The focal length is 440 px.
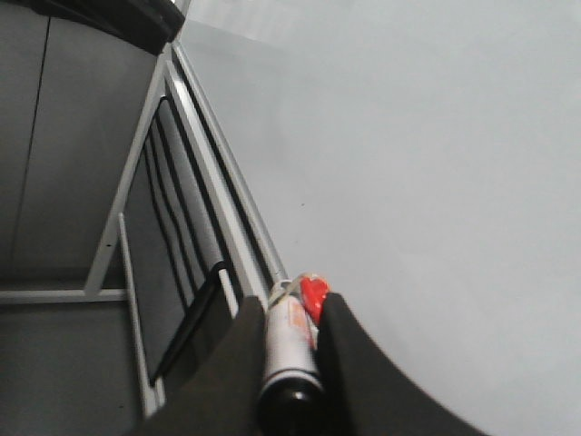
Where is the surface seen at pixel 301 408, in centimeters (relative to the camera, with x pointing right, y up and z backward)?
(0.1, -3.5, -7.9)

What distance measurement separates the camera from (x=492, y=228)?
25.8 cm

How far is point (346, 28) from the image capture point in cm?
38.2

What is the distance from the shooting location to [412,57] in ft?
1.04

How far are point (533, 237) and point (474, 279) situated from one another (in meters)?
0.04

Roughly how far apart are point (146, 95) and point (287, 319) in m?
0.83

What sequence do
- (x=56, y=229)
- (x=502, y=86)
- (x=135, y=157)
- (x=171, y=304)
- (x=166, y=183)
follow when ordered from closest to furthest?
1. (x=502, y=86)
2. (x=171, y=304)
3. (x=166, y=183)
4. (x=135, y=157)
5. (x=56, y=229)

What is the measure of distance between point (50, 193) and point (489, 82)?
95.2 centimetres

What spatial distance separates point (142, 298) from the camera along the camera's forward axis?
0.78m

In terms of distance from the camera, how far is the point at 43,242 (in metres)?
1.06

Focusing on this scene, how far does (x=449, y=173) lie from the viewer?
28.4 centimetres

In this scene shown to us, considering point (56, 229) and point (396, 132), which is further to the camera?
point (56, 229)

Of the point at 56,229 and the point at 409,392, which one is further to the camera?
the point at 56,229

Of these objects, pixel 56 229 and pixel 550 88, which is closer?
pixel 550 88

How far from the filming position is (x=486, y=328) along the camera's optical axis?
25.7cm

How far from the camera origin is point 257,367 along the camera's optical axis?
0.269 feet

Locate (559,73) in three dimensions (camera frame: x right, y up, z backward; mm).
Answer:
(138, 70, -233)

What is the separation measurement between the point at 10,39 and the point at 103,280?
2.095ft

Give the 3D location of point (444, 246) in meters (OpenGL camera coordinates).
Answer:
(0.096, -0.024, -0.284)

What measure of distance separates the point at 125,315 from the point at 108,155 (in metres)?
0.50

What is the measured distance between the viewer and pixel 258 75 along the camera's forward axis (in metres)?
0.51

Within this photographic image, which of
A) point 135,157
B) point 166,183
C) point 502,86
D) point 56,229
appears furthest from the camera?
point 56,229
